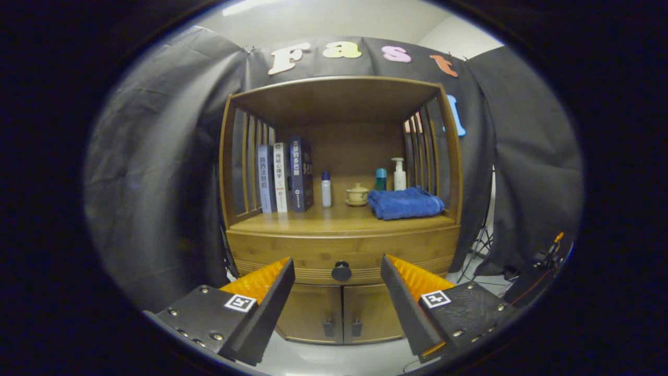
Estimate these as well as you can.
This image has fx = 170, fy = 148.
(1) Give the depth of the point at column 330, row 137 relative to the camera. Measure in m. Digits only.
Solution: 0.655
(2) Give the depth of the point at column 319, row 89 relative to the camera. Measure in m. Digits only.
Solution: 0.346
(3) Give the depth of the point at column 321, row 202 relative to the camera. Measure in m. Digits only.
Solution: 0.672
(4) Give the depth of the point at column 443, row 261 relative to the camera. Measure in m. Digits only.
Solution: 0.310
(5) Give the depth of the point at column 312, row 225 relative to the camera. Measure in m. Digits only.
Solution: 0.370
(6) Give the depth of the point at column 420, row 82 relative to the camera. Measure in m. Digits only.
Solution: 0.287
